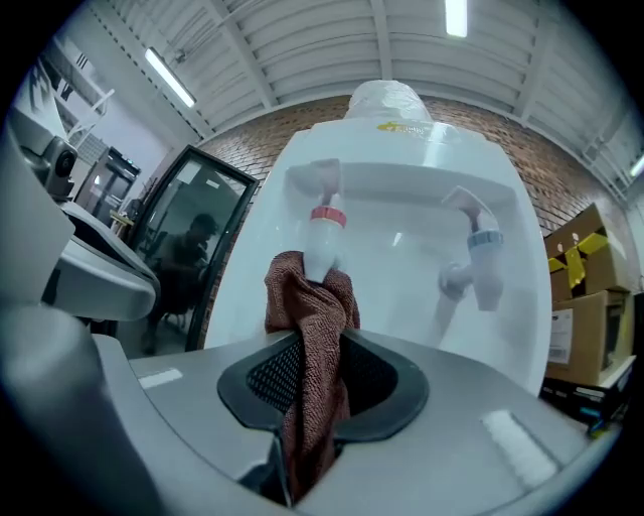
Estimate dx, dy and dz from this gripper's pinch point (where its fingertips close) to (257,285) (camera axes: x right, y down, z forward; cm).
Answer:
(-5.4, -2.3, 2.4)

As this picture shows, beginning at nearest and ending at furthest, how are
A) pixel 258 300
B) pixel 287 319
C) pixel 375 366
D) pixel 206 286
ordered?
pixel 375 366 → pixel 287 319 → pixel 258 300 → pixel 206 286

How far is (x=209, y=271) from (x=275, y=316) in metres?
0.557

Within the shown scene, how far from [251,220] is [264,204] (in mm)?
21

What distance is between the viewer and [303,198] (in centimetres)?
16.6

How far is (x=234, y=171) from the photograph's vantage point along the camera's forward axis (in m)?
0.567

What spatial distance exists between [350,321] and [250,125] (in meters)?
2.259

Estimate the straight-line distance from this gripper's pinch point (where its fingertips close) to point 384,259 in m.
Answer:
0.079

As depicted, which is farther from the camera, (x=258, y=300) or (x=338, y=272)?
(x=258, y=300)

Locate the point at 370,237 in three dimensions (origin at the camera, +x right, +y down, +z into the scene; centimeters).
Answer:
(4.3, -1.4, 13.6)

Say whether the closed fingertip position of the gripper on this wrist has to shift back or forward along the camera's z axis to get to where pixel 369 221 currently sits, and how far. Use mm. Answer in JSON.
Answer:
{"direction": "forward", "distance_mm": 35}

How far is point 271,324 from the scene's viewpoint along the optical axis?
10.4cm

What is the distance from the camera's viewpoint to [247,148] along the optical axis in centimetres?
113.7

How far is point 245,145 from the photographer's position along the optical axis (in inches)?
46.75

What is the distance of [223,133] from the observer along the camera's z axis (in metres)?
1.691

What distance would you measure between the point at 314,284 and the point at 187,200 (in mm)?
690

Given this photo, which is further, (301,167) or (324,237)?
(301,167)

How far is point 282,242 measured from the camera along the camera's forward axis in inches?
5.90

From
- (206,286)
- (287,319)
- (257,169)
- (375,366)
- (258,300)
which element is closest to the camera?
(375,366)

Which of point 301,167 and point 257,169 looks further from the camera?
point 257,169

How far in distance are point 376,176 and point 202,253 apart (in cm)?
62.7

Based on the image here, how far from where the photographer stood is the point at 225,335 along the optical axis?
0.351 ft

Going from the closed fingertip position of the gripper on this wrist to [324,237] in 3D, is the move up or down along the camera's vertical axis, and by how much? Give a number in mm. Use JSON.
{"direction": "up", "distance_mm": 62}

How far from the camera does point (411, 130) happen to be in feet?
0.426

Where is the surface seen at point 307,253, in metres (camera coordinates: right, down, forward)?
(-0.011, 0.000, 0.097)

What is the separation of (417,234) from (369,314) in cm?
8.3

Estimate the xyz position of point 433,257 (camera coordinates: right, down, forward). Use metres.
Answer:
(0.095, 0.004, 0.115)
